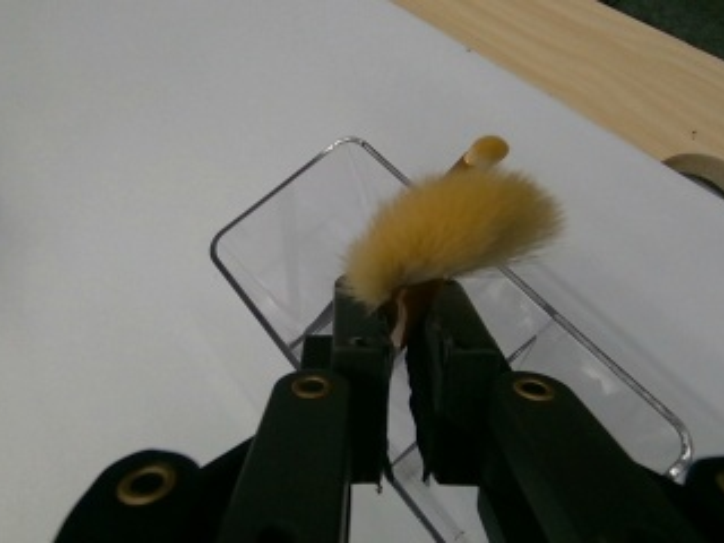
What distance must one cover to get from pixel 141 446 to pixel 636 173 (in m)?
0.281

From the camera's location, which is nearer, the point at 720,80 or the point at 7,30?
the point at 720,80

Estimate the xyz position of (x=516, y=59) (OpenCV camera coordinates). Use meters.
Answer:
(0.101, -0.138, 0.324)

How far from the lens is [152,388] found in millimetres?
243

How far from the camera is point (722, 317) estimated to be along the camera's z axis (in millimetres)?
217

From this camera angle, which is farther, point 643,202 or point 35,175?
point 35,175

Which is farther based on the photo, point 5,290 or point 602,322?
point 5,290

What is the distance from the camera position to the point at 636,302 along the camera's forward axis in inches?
8.88

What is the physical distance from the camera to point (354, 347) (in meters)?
0.079

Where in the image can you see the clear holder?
[317,240]

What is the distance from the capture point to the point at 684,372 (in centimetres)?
21.1

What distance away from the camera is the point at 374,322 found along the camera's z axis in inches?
3.43

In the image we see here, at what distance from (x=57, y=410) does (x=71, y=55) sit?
0.272 metres

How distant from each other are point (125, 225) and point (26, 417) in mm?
117

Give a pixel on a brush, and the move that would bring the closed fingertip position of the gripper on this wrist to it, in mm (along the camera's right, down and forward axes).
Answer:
(446,234), offset (10, -15, -27)

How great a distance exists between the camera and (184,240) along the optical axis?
0.276m

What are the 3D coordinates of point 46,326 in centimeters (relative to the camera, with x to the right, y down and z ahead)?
(-17.9, 3.1, 26.9)

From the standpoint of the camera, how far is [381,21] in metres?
0.319
